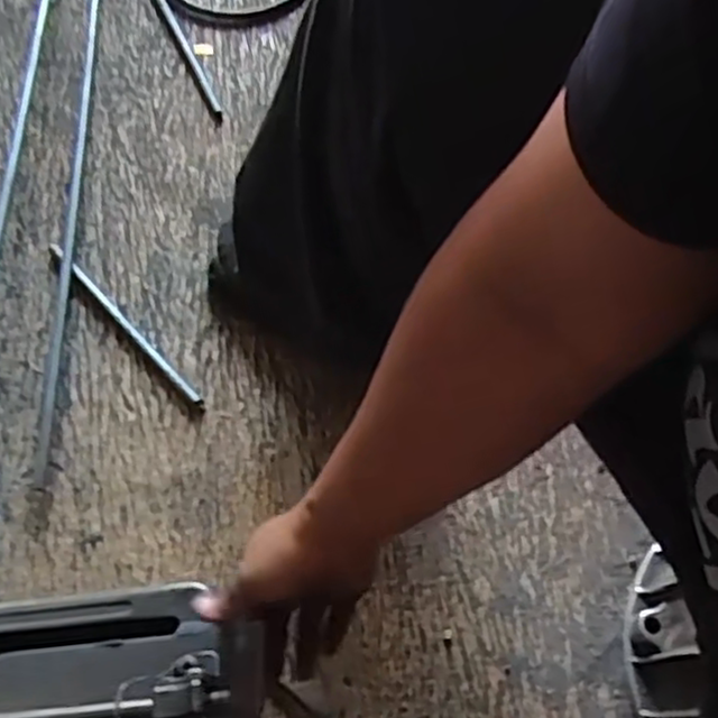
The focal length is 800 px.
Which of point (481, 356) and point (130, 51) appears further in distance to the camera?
point (130, 51)

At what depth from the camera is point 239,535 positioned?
2.277ft

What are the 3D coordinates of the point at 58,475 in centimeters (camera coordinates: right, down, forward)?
(-27.5, 10.6, 72.7)

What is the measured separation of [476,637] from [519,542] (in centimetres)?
9.1

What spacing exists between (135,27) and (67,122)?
0.562 ft

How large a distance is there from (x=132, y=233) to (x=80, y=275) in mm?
76

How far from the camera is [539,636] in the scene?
2.137 ft

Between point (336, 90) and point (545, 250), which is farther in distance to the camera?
point (336, 90)

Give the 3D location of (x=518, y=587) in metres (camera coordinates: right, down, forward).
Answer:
(0.135, 0.193, 0.672)

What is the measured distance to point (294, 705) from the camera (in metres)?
0.620

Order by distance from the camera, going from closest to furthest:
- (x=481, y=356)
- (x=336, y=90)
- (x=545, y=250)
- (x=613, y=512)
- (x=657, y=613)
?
(x=545, y=250), (x=481, y=356), (x=336, y=90), (x=657, y=613), (x=613, y=512)

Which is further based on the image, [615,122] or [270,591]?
[270,591]

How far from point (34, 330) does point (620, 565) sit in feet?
1.969

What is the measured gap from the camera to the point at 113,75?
0.965m

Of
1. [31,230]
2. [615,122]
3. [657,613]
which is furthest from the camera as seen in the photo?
[31,230]

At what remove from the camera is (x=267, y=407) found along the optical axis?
0.757 metres

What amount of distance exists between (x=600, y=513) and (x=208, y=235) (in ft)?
1.589

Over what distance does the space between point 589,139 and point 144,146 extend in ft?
2.420

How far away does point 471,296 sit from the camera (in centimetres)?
33.6

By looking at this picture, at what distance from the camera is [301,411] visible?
0.753m

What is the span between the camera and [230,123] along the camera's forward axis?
0.924 meters

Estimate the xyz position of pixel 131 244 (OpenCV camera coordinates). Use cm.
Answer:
(-24.3, -12.3, 84.9)

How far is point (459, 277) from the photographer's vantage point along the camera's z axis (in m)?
0.338
